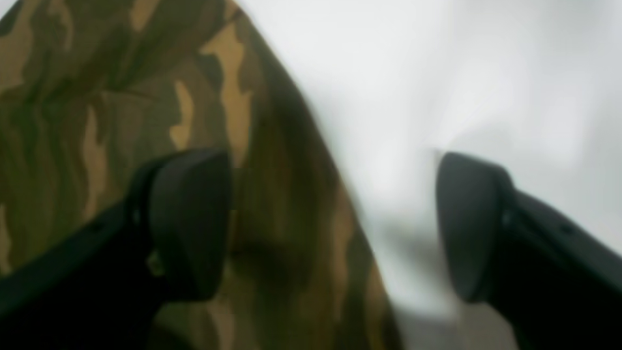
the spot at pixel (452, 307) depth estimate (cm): 12.4
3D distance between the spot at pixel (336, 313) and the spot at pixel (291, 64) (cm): 10.3
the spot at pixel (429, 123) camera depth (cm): 13.1
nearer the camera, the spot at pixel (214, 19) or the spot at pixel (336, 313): spot at pixel (336, 313)
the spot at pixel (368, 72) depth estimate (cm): 14.2
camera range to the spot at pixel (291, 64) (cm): 15.4
